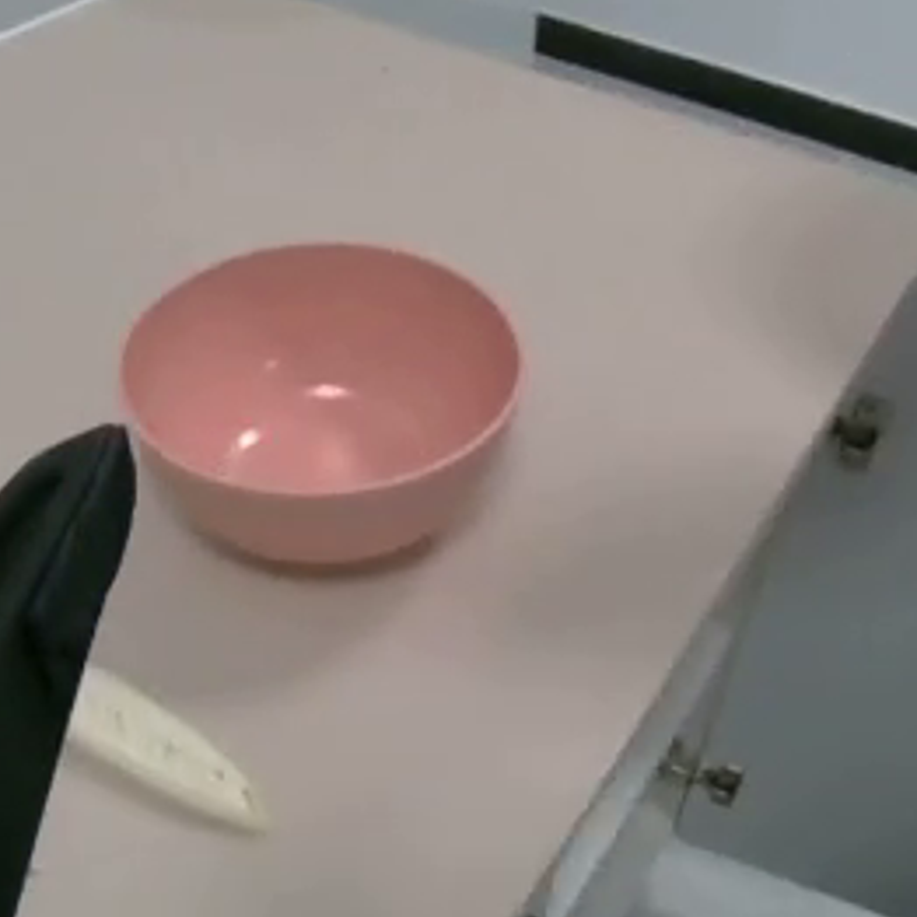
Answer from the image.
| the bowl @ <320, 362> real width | 141mm |
